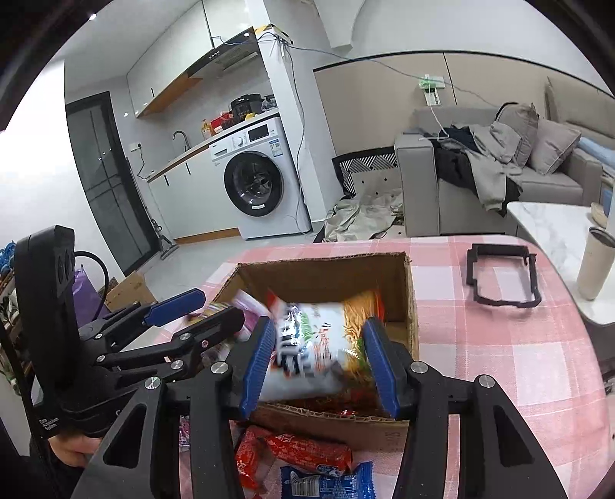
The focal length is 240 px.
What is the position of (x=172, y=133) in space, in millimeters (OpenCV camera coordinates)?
(-1808, -1658, 2175)

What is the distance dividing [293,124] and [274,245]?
2.859 feet

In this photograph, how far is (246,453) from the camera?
0.153m

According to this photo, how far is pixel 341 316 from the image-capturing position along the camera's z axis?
12.0 centimetres

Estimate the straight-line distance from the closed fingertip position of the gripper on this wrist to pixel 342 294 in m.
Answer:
0.130

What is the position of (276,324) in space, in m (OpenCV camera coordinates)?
(-0.022, 0.031, 0.121)

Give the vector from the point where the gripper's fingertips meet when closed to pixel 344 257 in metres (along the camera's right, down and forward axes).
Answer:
(0.025, -0.045, 0.103)

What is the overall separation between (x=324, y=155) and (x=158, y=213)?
6.762 ft

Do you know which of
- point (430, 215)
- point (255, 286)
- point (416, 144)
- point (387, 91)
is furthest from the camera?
point (387, 91)

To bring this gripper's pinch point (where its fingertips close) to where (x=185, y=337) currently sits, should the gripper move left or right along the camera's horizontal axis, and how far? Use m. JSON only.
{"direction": "left", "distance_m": 0.078}

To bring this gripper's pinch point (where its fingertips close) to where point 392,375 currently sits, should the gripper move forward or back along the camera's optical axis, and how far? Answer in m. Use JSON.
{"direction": "back", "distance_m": 0.056}

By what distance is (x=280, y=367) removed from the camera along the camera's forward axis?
0.112m

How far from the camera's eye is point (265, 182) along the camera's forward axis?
1660mm

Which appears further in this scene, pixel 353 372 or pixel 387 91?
pixel 387 91

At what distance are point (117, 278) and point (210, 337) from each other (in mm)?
1807

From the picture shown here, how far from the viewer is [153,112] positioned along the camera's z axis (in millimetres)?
1913

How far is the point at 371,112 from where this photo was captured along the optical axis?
154.4 cm

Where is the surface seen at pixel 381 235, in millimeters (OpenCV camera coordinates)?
(392, -190, 1408)

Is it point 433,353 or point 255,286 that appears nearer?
point 433,353

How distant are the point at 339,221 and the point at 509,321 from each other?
1.442 metres

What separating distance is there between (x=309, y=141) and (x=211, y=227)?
131.7 cm

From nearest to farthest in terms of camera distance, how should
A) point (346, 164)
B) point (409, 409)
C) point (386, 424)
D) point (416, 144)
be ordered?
point (409, 409) < point (386, 424) < point (416, 144) < point (346, 164)

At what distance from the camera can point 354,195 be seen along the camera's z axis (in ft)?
6.421

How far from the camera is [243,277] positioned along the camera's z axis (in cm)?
27.5

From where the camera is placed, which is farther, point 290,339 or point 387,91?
point 387,91

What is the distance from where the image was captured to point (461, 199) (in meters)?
0.994

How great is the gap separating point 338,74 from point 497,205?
153.9 centimetres
